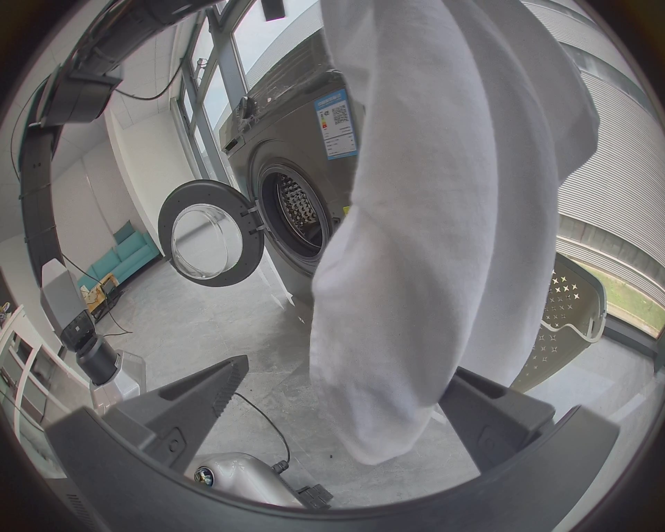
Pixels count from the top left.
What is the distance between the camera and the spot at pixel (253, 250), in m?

0.696 m

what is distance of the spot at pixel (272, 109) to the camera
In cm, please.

29.8 cm

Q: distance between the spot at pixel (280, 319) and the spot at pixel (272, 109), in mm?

749 mm

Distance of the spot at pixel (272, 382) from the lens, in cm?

53.1 cm

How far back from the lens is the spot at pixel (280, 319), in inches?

30.2 in

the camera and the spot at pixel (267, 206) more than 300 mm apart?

Yes

